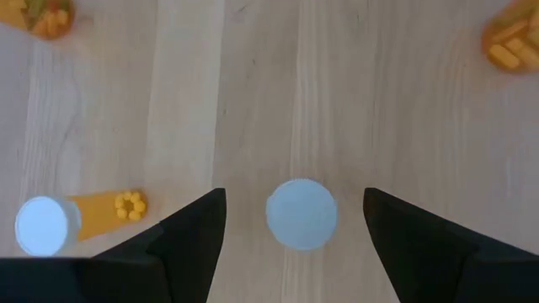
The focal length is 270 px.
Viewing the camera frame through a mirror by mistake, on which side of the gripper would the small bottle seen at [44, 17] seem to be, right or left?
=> right
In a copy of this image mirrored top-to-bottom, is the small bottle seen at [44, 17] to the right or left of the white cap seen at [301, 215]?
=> left
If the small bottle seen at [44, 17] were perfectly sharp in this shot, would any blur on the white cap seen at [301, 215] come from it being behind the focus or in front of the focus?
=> in front of the focus
